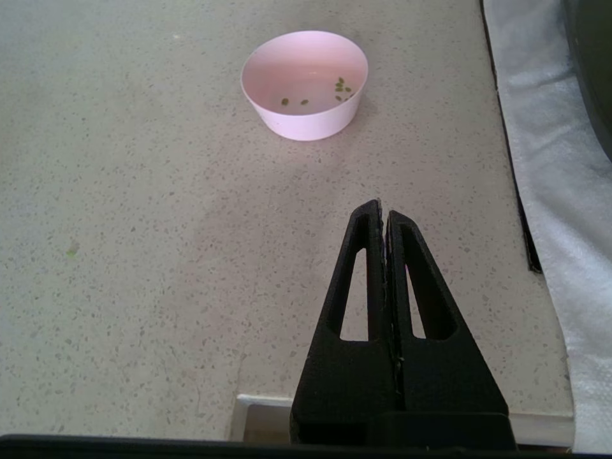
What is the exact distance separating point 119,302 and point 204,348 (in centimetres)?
8.6

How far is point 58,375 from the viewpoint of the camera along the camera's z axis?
0.324 metres

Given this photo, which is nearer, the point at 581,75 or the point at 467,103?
the point at 581,75

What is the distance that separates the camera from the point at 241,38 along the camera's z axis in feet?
1.717

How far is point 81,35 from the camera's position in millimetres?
557

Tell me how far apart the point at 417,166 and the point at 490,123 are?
0.321 feet

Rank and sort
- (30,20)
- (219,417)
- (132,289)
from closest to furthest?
(219,417) < (132,289) < (30,20)

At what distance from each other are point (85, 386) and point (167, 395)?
0.064 meters

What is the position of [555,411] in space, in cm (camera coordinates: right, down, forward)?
(17.0, 12.4, 26.6)

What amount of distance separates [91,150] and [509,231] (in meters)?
0.413

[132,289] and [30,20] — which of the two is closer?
[132,289]

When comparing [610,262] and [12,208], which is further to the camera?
[12,208]

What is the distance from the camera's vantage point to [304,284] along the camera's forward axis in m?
0.338

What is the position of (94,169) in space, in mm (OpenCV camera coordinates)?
(-208, -59, 429)

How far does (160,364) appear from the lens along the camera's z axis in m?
0.318

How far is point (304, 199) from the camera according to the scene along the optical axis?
38.2 cm

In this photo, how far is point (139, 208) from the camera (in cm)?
39.7

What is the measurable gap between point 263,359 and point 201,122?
0.264 m

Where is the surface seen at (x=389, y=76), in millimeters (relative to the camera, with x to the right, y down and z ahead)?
(95, -172, 463)

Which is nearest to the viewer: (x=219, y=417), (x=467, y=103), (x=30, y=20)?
(x=219, y=417)

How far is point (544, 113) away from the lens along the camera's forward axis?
15.59 inches

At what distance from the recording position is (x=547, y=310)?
0.995 feet

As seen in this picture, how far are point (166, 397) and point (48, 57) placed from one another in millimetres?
458
